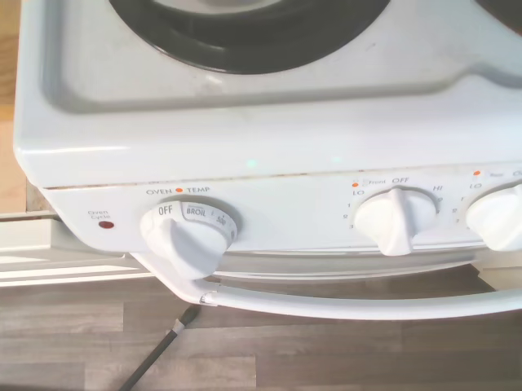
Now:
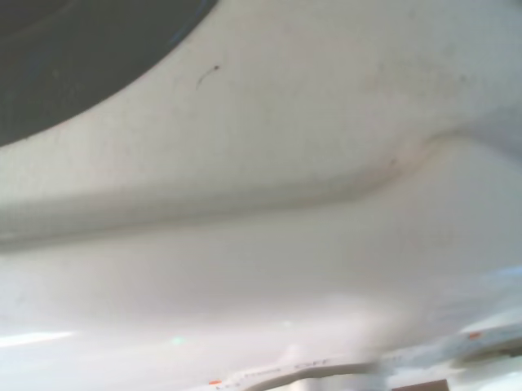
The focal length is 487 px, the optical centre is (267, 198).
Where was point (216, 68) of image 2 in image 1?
[374, 44]
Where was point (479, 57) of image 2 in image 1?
[483, 45]
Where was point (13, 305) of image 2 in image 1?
[298, 120]
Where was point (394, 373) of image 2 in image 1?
[437, 206]
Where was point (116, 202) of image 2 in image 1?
[330, 93]
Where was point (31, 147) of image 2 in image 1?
[299, 70]
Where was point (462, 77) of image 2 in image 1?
[475, 53]
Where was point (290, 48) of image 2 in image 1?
[404, 37]
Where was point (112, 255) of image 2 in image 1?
[334, 106]
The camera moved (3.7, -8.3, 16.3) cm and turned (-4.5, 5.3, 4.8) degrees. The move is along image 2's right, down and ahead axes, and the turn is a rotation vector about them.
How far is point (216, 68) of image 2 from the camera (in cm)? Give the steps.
Match in image 1: (374, 44)
Lens distortion: small
Corrected for the turn = (374, 44) rotated by (4.5, -5.3, -4.8) degrees = (315, -3)
Parallax in x = 315 − 216 = 99 px
Pixels from centre = 315 − 267 = 48 px
Depth = (focal length × move right − pixels from centre × move ahead) / parallax = (487 × 3.7 − 48 × 16.3) / 99 = (1801.9 − 782.4) / 99 = 1019.5 / 99 = 10.3 cm
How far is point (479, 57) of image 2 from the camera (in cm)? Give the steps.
Match in image 1: (483, 45)
Lens distortion: small
Corrected for the turn = (483, 45) rotated by (4.5, -5.3, -4.8) degrees = (422, -8)
Parallax in y = -8 − 57 = -65 px
Pixels from centre = -8 − 198 = -206 px
Depth = (focal length × move down − pixels from centre × move ahead) / parallax = (487 × (-8.3) − (-206) × 16.3) / (-65) = (-4042.1 − (-3357.8)) / (-65) = -684.3 / (-65) = 10.5 cm
